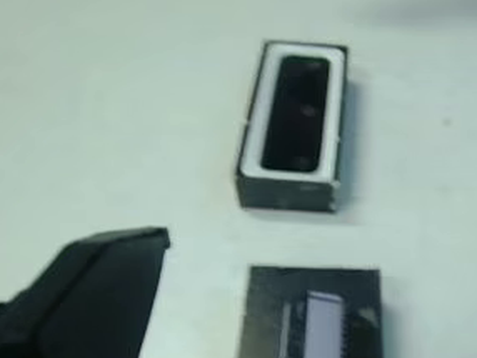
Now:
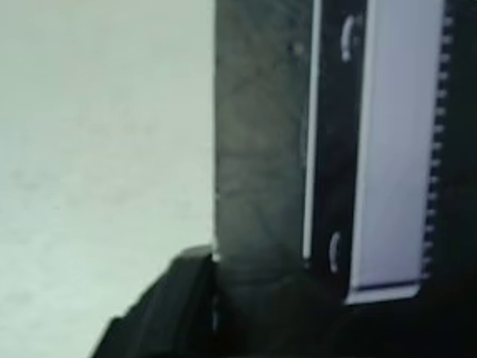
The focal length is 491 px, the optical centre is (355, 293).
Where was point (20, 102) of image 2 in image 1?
[126, 163]
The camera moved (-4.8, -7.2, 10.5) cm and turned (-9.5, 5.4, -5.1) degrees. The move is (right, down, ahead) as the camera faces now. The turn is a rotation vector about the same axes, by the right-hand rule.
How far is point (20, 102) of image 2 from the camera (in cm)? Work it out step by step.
Same point in image 1: (126, 163)
Lens distortion: small
Without the rotation = (126, 163) rotated by (9.5, -5.4, 5.1) degrees = (67, 36)
Parallax in y = 36 - 102 = -66 px
Pixels from centre = 36 - 293 = -257 px
Depth = (focal length * move down - pixels from centre * move ahead) / parallax = (491 * (-7.2) - (-257) * 10.5) / (-66) = (-3535.2 - (-2698.5)) / (-66) = -836.7 / (-66) = 12.7 cm
